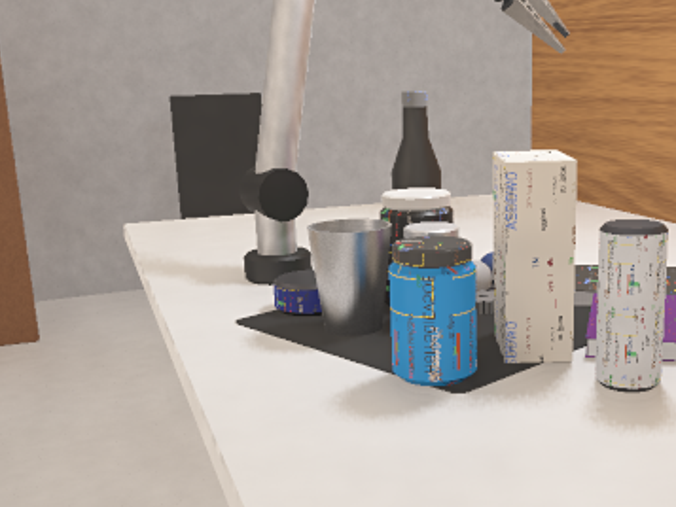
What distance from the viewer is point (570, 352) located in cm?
76.1

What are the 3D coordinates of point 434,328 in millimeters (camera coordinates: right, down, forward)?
(78, 60, 706)

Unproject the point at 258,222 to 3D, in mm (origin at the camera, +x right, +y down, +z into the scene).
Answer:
(-99, -39, 1129)

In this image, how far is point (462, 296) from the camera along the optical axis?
70.7cm

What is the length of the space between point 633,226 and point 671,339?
14.1 cm

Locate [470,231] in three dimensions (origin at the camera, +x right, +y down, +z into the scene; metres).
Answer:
(0.218, -0.036, 1.433)

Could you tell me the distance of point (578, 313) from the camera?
918mm

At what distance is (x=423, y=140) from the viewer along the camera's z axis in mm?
1038

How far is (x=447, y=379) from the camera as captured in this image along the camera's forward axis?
0.715 meters

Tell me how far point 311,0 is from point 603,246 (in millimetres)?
566

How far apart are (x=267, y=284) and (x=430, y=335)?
445 mm

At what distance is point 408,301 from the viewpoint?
2.329ft

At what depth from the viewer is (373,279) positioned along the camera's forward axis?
2.837ft

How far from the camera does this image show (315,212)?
1.703 meters

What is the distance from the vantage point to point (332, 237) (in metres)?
0.848
